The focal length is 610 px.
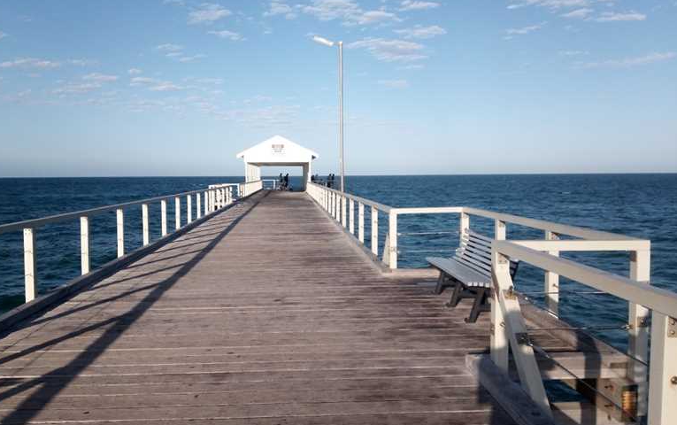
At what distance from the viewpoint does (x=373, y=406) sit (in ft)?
11.3

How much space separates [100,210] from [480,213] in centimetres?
465

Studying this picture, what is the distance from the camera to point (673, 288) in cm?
1648

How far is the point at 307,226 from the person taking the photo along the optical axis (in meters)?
15.2

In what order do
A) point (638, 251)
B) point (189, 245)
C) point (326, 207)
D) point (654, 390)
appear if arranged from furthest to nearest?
1. point (326, 207)
2. point (189, 245)
3. point (638, 251)
4. point (654, 390)

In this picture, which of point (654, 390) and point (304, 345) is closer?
point (654, 390)

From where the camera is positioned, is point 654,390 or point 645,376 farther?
point 645,376

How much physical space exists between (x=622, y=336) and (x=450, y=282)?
261 inches

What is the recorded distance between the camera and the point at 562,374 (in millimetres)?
3995

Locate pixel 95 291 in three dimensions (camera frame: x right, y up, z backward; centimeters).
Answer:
(-273, -89, -674)

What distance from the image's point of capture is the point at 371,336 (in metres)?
4.96

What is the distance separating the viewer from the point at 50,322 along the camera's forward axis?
535 cm

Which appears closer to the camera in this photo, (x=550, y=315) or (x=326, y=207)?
(x=550, y=315)

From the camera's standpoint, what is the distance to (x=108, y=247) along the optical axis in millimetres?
25281

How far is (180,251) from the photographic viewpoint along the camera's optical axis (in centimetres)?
1022

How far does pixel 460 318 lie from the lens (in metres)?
5.53

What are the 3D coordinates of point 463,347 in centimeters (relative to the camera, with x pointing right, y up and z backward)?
(95, -102, -461)

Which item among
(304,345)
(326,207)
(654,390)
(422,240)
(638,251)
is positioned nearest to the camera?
(654,390)

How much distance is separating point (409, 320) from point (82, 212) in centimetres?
409

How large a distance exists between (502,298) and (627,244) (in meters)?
0.84

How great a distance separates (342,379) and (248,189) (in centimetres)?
2940

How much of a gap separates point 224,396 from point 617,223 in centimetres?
3782

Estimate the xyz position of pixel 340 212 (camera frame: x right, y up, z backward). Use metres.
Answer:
(0.05, 0.01, -17.25)
